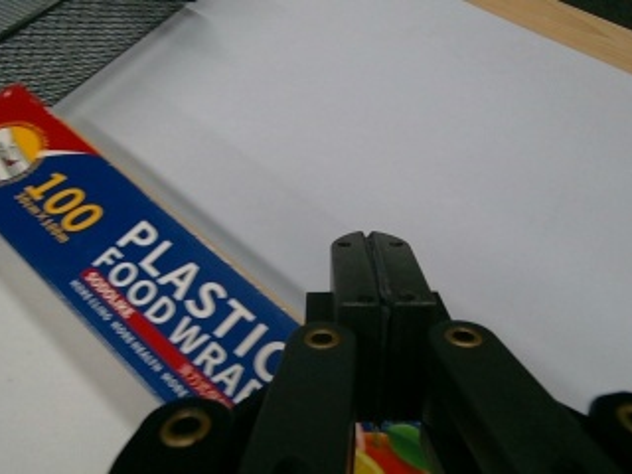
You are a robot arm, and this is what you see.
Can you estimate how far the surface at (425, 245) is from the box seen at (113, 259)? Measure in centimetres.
It comes to 15.0cm.
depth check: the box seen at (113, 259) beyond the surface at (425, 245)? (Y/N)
N
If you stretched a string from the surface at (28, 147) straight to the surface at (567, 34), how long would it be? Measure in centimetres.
Best guess: 36.3cm.
